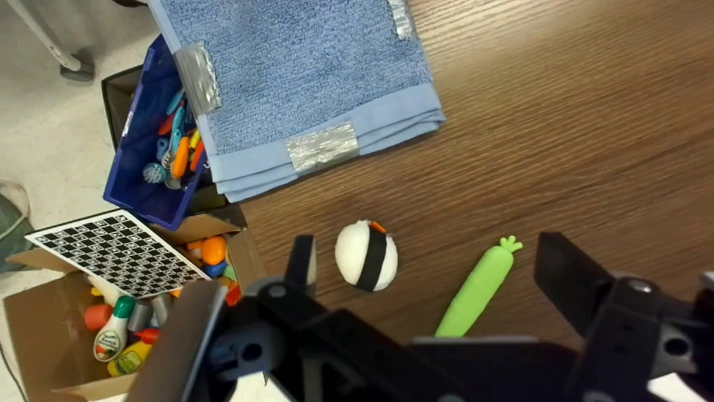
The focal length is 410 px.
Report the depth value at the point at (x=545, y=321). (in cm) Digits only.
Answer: 31.1
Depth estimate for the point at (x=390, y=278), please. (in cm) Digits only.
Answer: 27.6
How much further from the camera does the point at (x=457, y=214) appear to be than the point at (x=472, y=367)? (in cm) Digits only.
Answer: 21.9
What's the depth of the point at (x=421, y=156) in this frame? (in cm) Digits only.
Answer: 30.6
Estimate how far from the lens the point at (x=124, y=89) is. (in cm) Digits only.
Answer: 74.4
